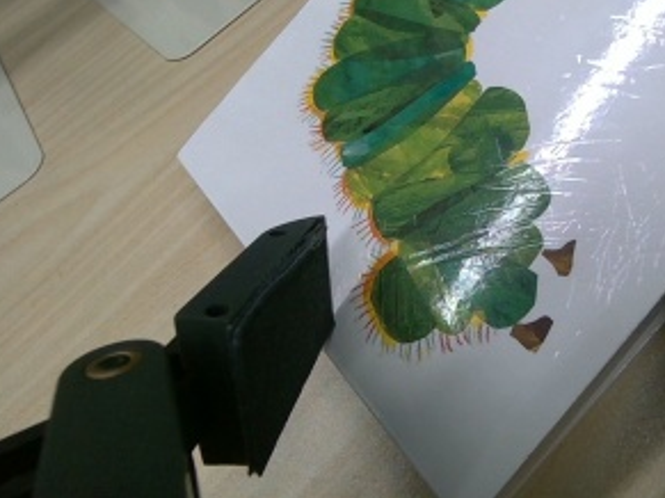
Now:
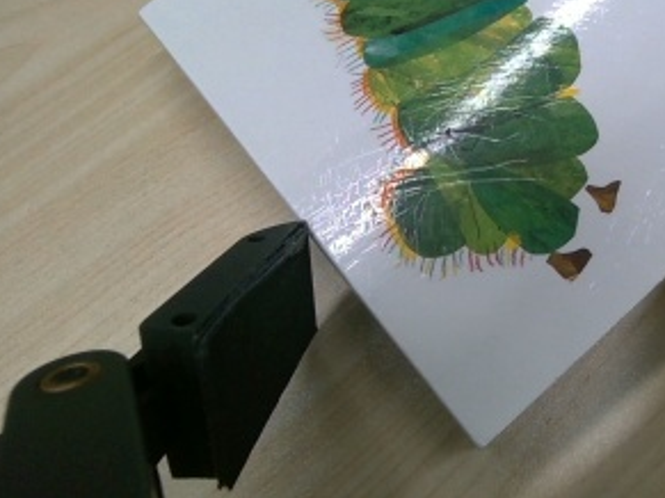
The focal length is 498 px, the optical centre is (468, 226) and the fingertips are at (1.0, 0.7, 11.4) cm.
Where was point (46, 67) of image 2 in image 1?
[106, 208]
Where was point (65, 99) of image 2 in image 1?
[118, 232]
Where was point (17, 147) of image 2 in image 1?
[83, 278]
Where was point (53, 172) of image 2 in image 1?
[108, 296]
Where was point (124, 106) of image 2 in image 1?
[160, 231]
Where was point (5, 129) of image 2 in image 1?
[75, 265]
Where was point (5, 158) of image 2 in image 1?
[75, 289]
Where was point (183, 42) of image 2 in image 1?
[207, 171]
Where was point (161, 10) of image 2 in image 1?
[192, 148]
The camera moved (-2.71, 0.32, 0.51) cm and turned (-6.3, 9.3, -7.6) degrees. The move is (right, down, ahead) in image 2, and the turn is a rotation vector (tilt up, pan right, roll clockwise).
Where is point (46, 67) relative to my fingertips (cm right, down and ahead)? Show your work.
Match in image 1: (106, 208)
Lens distortion: small
Without the rotation = (106, 208) rotated by (6.3, -9.3, 7.6) degrees = (-33, 84)
Disparity in x = -33 − 46 = -79 px
Pixels from centre = -33 − 468 = -501 px
Depth = (focal length × move right − pixels from centre × move ahead) ÷ disparity = (498 × (-2.71) − (-501) × 0.51) ÷ (-79) = (-1349.58 − (-255.51)) ÷ (-79) = -1094.07 ÷ (-79) = 13.8 cm
Right of the camera = (x − centre x) × depth ÷ focal length = (46 − 468) × 13.8 ÷ 498 = -11.7 cm
Down from the camera = (y − centre y) × depth ÷ focal length = (67 − 226) × 13.8 ÷ 498 = -4.4 cm
From the fingertips = (right, down, depth) − fingertips = (-11.7, -4.4, 13.8) − (1.0, 0.7, 11.4) = (-12.7, -5.1, 2.4) cm
Would the fingertips close on that exact spot? no
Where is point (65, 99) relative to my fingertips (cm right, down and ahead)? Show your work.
Match in image 1: (118, 232)
Lens distortion: small
Without the rotation = (118, 232) rotated by (6.3, -9.3, 7.6) degrees = (-18, 114)
Disparity in x = -18 − 65 = -83 px
Pixels from centre = -18 − 468 = -486 px
Depth = (focal length × move right − pixels from centre × move ahead) ÷ disparity = (498 × (-2.71) − (-486) × 0.51) ÷ (-83) = (-1349.58 − (-247.86)) ÷ (-83) = -1101.72 ÷ (-83) = 13.3 cm
Right of the camera = (x − centre x) × depth ÷ focal length = (65 − 468) × 13.3 ÷ 498 = -10.8 cm
Down from the camera = (y − centre y) × depth ÷ focal length = (99 − 226) × 13.3 ÷ 498 = -3.4 cm
From the fingertips = (right, down, depth) − fingertips = (-10.8, -3.4, 13.3) − (1.0, 0.7, 11.4) = (-11.8, -4.1, 1.9) cm
Would the fingertips close on that exact spot? no
